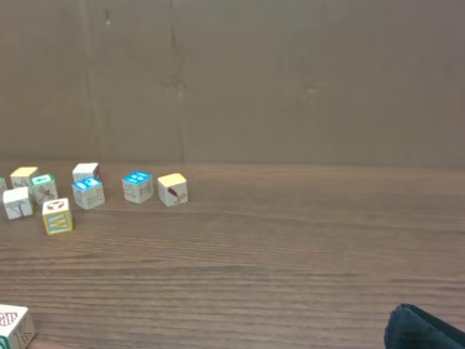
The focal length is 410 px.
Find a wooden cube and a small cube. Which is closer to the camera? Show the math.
Wooden cube: at (136, 183), depth ≈ 53.1 cm
Small cube: at (5, 327), depth ≈ 31.4 cm
Comparison: 31.4 < 53.1
Closer to the camera: small cube
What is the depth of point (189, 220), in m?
0.494
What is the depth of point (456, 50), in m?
0.508
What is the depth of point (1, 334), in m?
0.308
